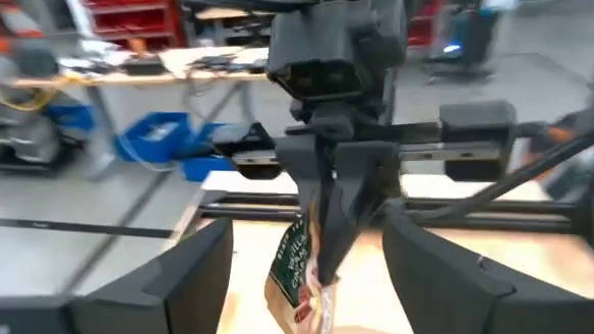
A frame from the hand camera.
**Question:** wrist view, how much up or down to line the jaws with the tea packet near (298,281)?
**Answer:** down by 0.050 m

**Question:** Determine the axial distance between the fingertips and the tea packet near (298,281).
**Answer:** 0.040 m

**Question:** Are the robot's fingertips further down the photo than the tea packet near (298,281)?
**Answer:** no

